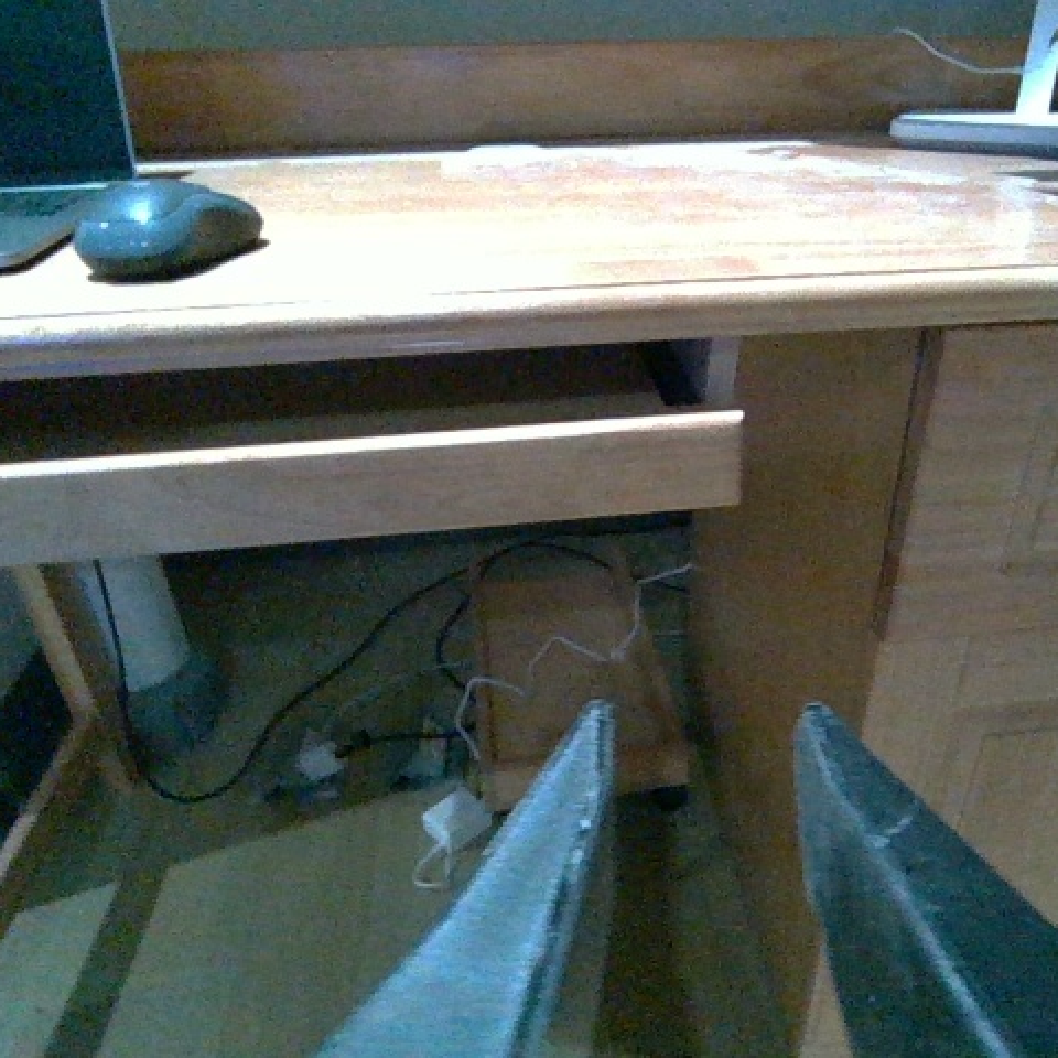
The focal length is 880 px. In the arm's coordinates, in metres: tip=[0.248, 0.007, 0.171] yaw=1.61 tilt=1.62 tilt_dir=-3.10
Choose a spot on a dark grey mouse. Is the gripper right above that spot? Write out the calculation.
Dark grey mouse: pixel (148, 230)
Going straight down, the gripper lands at: (693, 963)
Offset right in the picture: about -0.227 m
Offset up in the picture: about 0.335 m
Picture right, in the arm's axes = (cos(yaw), sin(yaw)) = (cos(1.61), sin(1.61)) = (-0.039, 0.999)
Picture up, in the arm's axes = (-sin(yaw), cos(yaw)) = (-0.999, -0.039)
Move = offset right * picture right + offset up * picture up = -0.227 * (-0.039, 0.999) + 0.335 * (-0.999, -0.039) = (-0.326, -0.240) m
Target = tip + move = (0.248, 0.007) + (-0.326, -0.240) = (-0.078, -0.233) m
Length of the move = sqrt((-0.326)^2 + (-0.240)^2) = 0.405 m
Lined up (within 0.02 m)? 0.405 >= 0.02, so no
